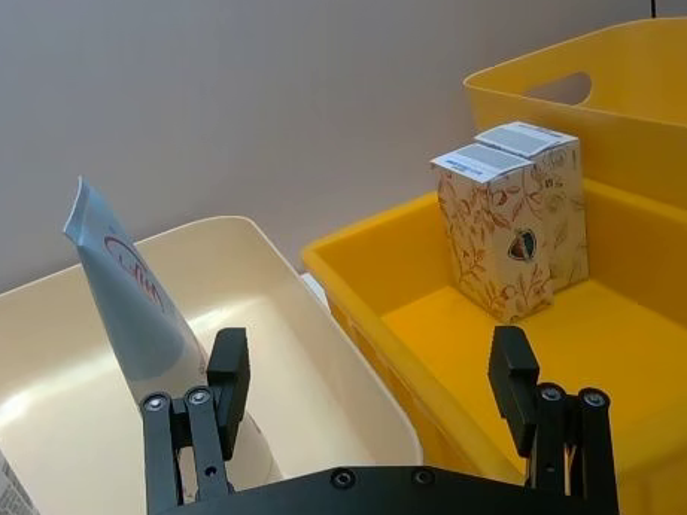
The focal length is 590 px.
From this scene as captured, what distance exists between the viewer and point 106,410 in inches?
16.25

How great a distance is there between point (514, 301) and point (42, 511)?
11.87 inches

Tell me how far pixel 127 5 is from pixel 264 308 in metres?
0.241

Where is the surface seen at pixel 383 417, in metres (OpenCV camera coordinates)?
(0.016, 0.065, 0.241)

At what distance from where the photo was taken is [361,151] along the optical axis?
1.640 feet

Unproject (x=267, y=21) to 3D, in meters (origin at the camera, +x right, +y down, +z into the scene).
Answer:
(-0.057, -0.178, 0.437)

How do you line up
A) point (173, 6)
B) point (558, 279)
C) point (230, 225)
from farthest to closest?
point (230, 225) → point (173, 6) → point (558, 279)

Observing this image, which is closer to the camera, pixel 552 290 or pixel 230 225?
pixel 552 290

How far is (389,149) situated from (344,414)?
0.262m

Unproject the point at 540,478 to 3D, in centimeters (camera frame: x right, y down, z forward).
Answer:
(4.7, 5.3, 14.1)

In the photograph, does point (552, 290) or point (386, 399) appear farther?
point (552, 290)

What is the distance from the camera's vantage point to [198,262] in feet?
1.549

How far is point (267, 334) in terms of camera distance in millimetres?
435

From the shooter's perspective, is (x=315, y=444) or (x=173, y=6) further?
(x=173, y=6)

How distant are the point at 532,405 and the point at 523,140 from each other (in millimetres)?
234

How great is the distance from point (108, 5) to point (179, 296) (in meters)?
0.222

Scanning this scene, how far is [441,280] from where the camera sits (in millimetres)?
419

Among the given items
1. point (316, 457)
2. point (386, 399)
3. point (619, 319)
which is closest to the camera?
point (386, 399)

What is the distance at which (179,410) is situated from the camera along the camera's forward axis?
155mm

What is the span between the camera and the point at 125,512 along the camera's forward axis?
322 millimetres

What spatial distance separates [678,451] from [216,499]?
14.4cm

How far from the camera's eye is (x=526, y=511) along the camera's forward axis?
0.116 meters

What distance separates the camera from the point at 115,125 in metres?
0.427
